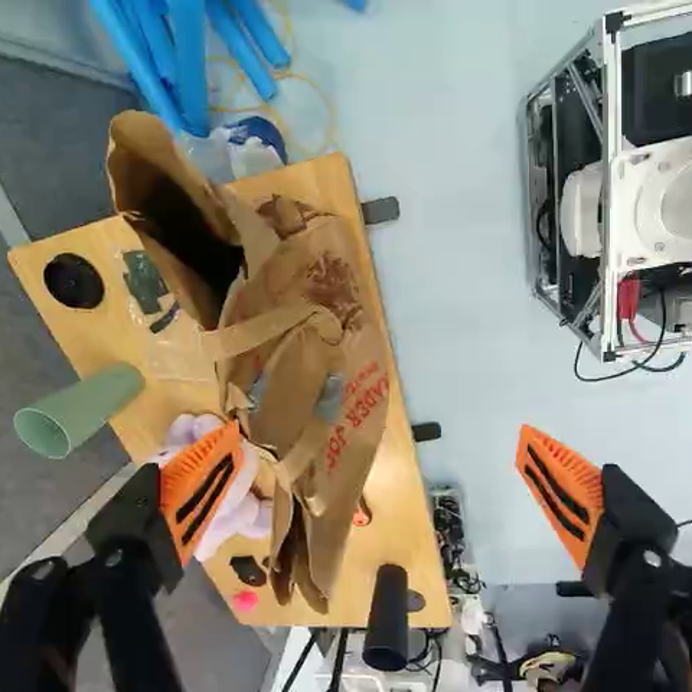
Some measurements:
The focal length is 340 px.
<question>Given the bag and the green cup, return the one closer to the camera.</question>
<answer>the bag</answer>
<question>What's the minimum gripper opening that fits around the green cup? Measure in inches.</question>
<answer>3.0 inches</answer>
